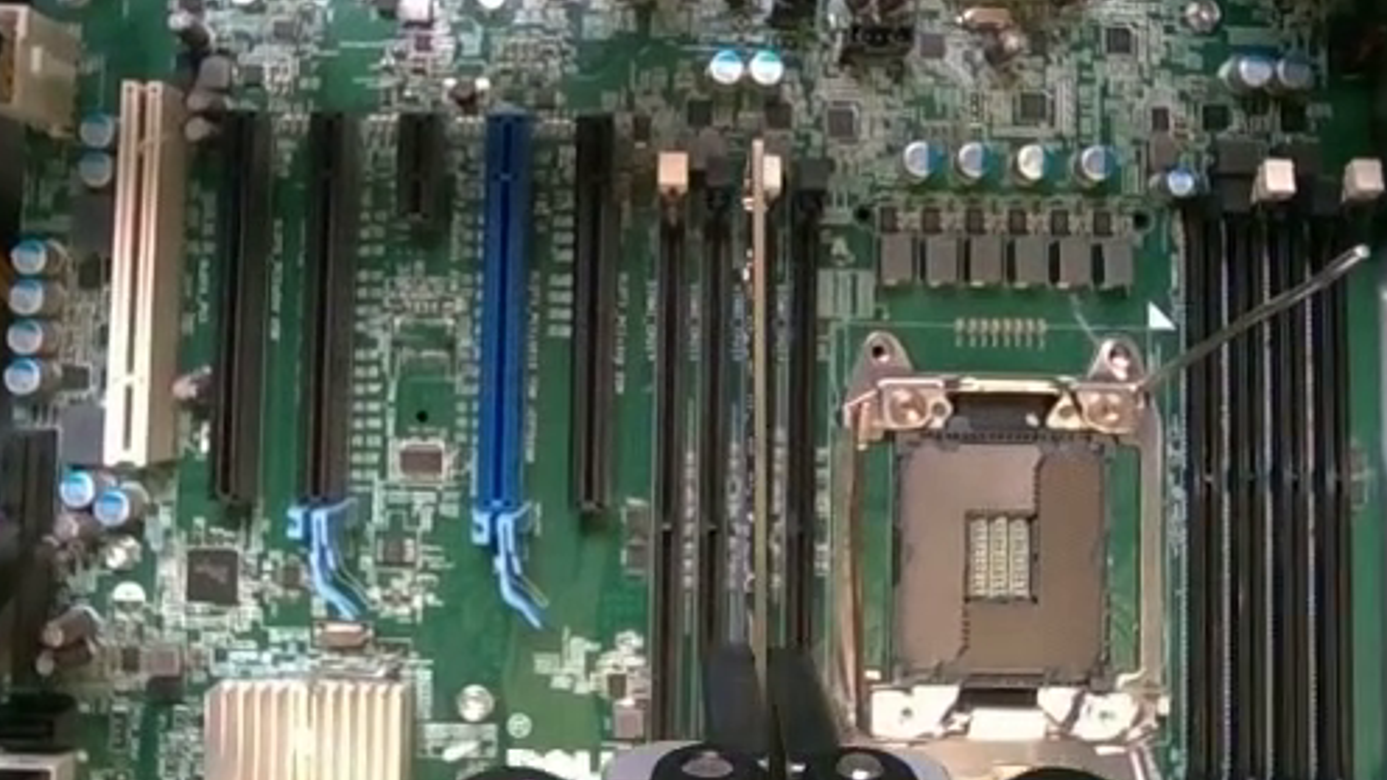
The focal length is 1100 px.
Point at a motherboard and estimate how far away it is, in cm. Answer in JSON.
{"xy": [515, 328], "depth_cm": 25.2}
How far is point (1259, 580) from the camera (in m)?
0.254
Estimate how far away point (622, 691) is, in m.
0.252
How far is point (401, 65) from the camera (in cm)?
26.2
